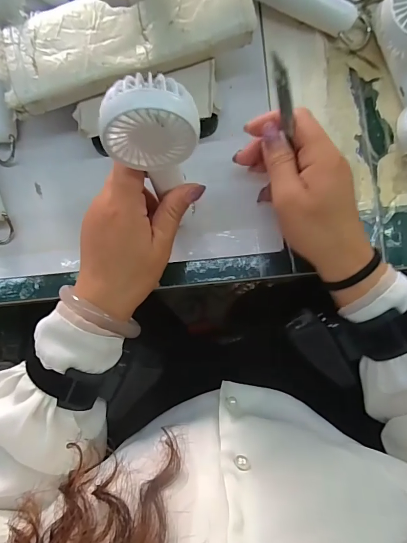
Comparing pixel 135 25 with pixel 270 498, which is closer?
pixel 270 498

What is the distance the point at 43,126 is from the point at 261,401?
0.331 meters

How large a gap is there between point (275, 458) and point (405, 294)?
14.7 centimetres

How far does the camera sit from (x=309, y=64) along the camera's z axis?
35.4cm

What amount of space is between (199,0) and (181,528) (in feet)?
1.222

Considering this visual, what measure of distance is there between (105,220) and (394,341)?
0.735ft

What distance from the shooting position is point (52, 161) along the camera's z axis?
0.358m

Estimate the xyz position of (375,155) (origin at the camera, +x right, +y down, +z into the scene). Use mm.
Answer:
(148, -99, 340)

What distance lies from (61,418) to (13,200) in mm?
210

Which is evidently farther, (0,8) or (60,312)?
(0,8)

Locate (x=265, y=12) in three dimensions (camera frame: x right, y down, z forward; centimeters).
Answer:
(5.6, -23.9, 36.7)

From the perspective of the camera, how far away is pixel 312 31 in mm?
357

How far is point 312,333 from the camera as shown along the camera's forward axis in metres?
0.305

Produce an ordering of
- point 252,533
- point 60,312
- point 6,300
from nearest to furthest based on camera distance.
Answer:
point 252,533 < point 60,312 < point 6,300

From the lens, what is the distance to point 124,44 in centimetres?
31.4

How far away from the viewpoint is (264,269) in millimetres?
333

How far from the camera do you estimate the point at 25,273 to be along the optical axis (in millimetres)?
339

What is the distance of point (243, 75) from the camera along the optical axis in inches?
14.24

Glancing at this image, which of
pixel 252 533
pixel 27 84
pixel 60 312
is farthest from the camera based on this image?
pixel 27 84

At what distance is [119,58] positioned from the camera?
31.2cm

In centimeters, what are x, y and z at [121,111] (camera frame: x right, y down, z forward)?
(-4.5, -8.6, 20.3)

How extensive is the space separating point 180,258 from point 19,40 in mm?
227

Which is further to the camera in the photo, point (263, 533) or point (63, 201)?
point (63, 201)
